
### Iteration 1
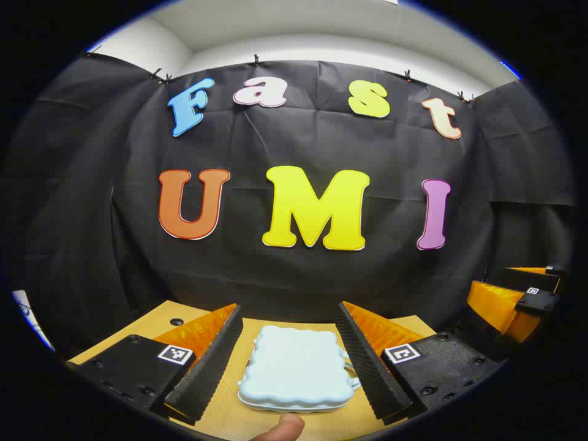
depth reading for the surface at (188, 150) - 60.8cm.

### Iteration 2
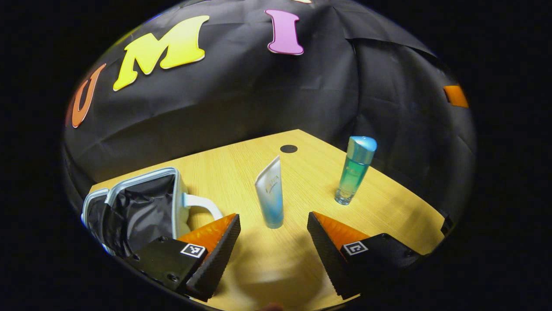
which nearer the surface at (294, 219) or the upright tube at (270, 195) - The upright tube at (270, 195).
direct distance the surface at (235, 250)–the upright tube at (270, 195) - 12.3cm.
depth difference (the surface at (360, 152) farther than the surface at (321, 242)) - 6.7cm.
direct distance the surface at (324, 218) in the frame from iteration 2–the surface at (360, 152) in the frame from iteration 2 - 10.4cm.
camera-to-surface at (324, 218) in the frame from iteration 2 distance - 11.7cm.
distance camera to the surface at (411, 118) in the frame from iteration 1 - 60.7cm.
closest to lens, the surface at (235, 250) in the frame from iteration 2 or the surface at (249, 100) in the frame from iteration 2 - The surface at (235, 250) in the frame from iteration 2.
